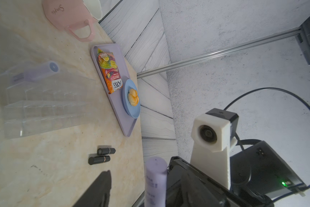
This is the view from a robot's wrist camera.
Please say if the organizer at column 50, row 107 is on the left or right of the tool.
left

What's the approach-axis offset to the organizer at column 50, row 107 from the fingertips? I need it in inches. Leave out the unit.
6.4

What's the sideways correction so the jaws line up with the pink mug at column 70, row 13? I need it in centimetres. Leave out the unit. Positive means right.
-14.9

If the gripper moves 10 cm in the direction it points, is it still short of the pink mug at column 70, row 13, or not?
Yep

